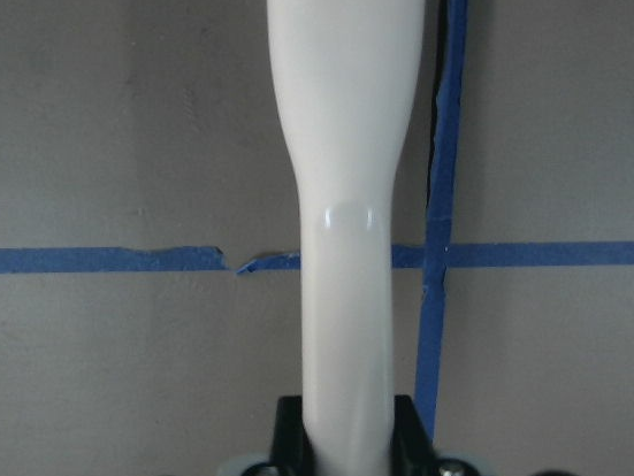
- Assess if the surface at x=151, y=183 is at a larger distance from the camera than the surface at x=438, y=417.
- no
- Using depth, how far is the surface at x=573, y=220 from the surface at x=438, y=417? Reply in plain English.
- About 9.9 centimetres apart.
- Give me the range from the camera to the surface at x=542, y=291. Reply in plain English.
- Roughly 21.7 centimetres from the viewpoint.
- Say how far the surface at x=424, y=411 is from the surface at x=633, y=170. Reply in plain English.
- Somewhere around 12.7 centimetres.
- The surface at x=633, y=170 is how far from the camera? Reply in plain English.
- Looks like 20.5 centimetres.
